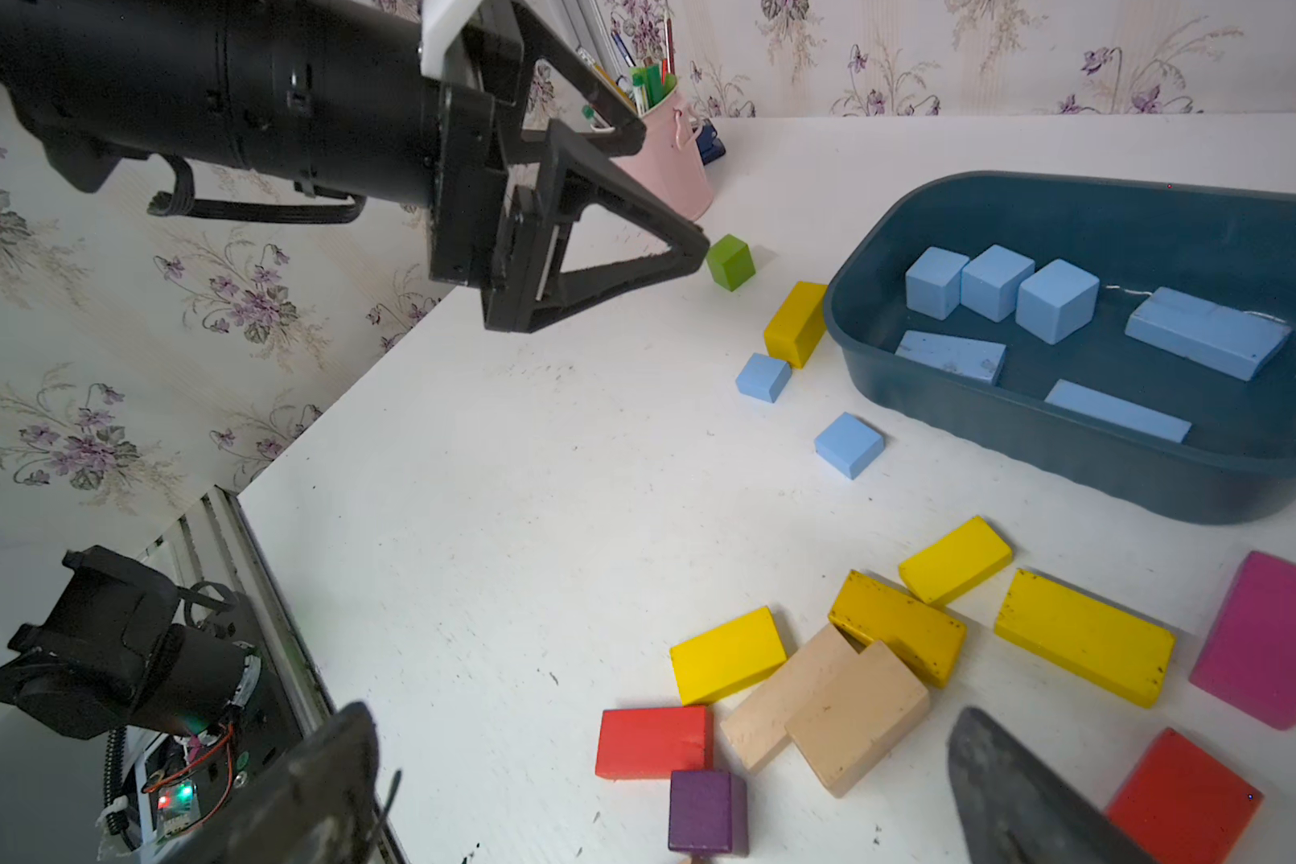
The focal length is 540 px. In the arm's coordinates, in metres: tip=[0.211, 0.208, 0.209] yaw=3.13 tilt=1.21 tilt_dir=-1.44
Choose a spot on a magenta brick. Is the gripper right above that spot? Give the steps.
Magenta brick: pixel (1269, 640)
Going straight down, the gripper lands at: (837, 863)
Offset right in the picture ≈ 0.186 m
Offset up in the picture ≈ 0.062 m
Picture right, in the arm's axes = (cos(yaw), sin(yaw)) = (cos(3.13), sin(3.13)) = (-1.000, 0.012)
Picture up, in the arm's axes = (-sin(yaw), cos(yaw)) = (-0.012, -1.000)
Move = offset right * picture right + offset up * picture up = 0.186 * (-1.000, 0.012) + 0.062 * (-0.012, -1.000) = (-0.187, -0.060) m
New position = tip + move = (0.211, 0.208) + (-0.187, -0.060) = (0.024, 0.148) m
Length of the move = sqrt((-0.187)^2 + (-0.060)^2) = 0.196 m
Lined up (within 0.02 m)? 0.196 >= 0.02, so no
